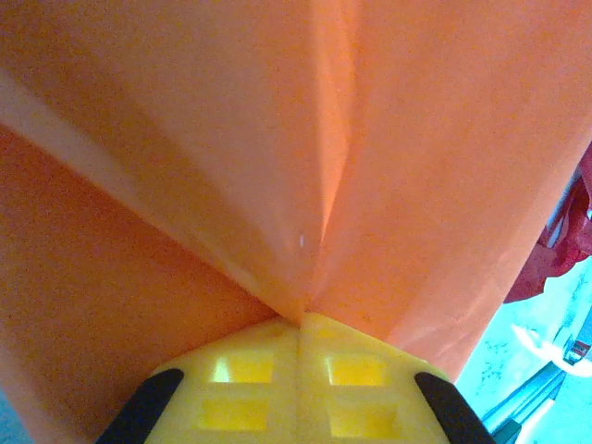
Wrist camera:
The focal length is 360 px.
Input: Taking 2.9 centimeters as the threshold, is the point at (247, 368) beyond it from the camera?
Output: Yes.
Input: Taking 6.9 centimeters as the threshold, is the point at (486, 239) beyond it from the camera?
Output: Yes.
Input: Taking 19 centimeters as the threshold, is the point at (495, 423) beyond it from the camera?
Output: Yes.
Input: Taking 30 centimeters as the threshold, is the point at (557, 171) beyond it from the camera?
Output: No.
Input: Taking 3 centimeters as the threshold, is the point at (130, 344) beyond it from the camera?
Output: Yes.
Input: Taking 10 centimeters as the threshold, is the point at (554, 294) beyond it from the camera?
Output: Yes.
